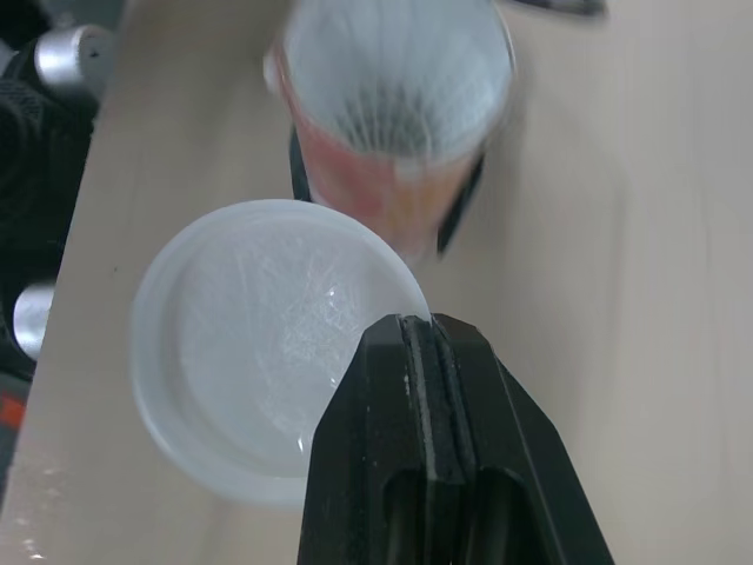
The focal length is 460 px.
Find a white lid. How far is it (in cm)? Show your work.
Location: (254, 306)
Endpoints: (174, 461), (342, 214)
Apparent size = √((342 − 174)² + (461 − 214)²) = 299 px
Physical size ≈ 6.8 cm
Distance = focal length × physical size / apparent size = 460 × 6.8 / 299 = 10.5 cm
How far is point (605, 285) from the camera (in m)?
0.29
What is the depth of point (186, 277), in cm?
10.8
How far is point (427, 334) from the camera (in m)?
0.08
